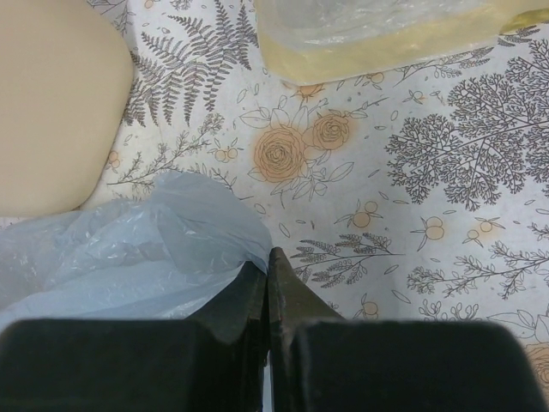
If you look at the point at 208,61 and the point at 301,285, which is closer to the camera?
the point at 301,285

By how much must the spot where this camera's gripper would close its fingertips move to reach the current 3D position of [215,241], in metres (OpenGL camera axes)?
(-0.024, 0.004, -0.016)

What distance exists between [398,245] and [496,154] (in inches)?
3.30

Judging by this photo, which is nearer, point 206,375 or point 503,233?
point 206,375

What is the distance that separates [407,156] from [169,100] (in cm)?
19.7

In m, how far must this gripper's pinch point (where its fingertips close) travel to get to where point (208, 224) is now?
0.035

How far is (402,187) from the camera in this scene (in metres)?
0.251

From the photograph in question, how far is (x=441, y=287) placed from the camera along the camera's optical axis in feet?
0.782

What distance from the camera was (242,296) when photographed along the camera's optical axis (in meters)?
0.093

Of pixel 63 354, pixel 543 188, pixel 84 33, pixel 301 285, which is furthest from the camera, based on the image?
pixel 84 33

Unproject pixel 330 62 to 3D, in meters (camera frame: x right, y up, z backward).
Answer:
(0.040, 0.102, -0.265)

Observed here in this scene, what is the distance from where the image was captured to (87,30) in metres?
0.265

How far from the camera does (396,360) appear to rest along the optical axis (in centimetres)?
3.1

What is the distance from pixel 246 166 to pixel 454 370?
0.861 ft

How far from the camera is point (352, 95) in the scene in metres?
0.266

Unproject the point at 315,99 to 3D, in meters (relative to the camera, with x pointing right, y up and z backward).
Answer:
(0.030, 0.079, -0.275)

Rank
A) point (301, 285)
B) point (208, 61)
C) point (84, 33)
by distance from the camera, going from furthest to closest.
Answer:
point (208, 61) → point (84, 33) → point (301, 285)

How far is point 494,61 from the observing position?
0.787 feet

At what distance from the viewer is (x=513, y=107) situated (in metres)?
0.235

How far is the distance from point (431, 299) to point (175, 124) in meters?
0.235

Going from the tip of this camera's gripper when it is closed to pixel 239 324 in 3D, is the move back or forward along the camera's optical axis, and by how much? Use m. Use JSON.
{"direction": "back", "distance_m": 0.075}

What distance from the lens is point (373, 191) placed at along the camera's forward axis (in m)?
0.256

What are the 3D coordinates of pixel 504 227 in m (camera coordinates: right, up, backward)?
(0.143, -0.013, -0.230)

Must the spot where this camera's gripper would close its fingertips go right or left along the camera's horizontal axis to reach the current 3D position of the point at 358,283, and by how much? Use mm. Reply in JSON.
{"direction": "right", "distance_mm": 60}

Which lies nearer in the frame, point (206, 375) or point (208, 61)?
point (206, 375)

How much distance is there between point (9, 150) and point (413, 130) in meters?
0.267

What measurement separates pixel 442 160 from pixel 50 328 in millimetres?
252
